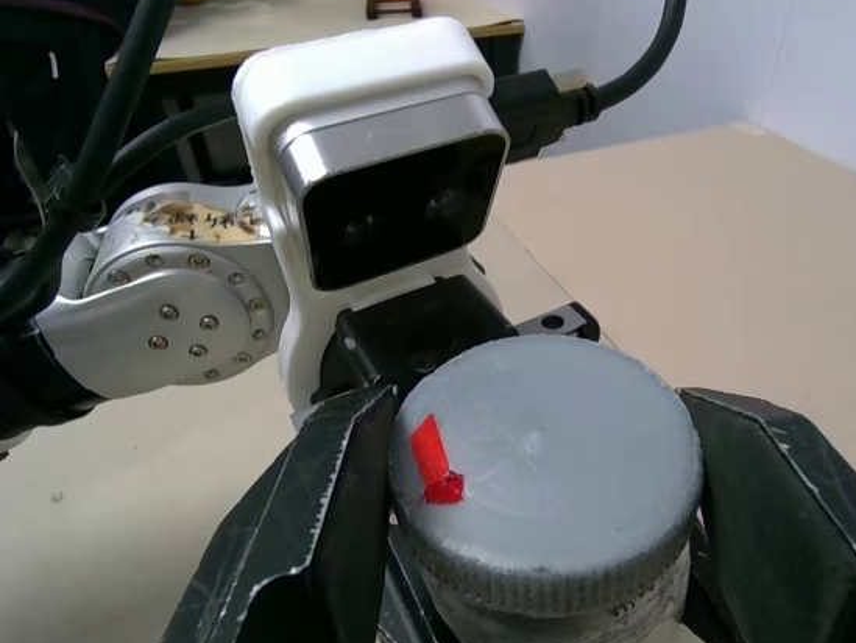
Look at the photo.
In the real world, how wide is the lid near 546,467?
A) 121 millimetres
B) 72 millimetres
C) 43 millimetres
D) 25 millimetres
C)
